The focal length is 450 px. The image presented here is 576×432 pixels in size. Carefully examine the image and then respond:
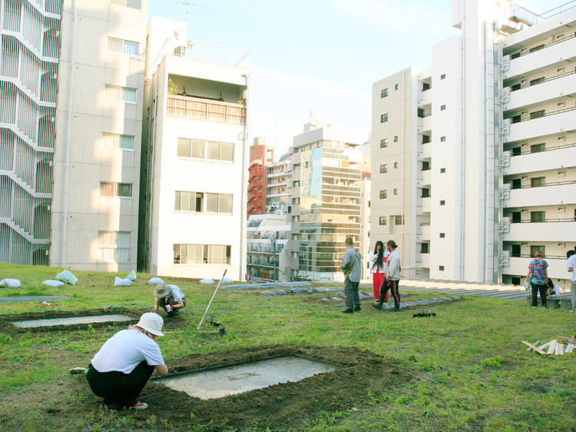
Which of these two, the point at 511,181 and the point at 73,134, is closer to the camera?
the point at 73,134

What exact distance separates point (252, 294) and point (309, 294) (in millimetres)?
2113

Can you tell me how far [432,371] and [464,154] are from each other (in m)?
37.0

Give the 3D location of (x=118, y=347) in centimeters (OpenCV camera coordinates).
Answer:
(-181, 140, 480)

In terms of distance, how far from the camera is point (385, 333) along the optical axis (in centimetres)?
916

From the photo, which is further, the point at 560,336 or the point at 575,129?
the point at 575,129

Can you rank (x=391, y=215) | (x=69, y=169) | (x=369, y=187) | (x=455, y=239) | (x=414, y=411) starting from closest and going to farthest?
(x=414, y=411), (x=69, y=169), (x=455, y=239), (x=391, y=215), (x=369, y=187)

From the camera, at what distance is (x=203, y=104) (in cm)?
3247

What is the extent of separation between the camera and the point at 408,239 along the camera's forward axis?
4653 centimetres

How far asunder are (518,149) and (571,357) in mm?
36619

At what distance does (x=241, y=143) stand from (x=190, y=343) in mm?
26413

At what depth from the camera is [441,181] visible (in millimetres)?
41438

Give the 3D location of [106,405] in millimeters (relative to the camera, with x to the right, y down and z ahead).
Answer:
(-1978, 2062, 4895)

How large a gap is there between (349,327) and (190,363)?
14.0 ft

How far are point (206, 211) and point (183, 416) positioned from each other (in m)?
28.0

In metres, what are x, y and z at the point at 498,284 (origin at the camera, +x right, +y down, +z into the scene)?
(15.16, 4.94, 32.31)

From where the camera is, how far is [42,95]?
32531 millimetres

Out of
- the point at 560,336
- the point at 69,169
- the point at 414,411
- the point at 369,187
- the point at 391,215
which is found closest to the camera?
the point at 414,411

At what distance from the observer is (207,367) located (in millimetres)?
6602

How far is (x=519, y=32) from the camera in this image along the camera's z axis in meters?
38.2

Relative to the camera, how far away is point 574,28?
116ft

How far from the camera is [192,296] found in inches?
579

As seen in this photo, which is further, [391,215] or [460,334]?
[391,215]
